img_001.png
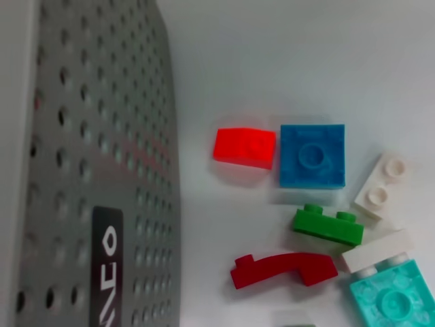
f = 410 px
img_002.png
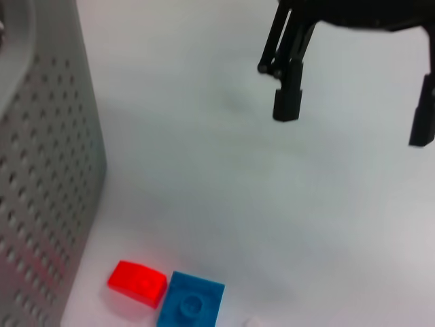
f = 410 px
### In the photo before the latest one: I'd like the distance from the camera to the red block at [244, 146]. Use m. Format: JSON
{"estimate_m": 0.211}

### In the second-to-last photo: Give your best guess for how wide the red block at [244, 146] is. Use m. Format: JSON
{"estimate_m": 0.021}

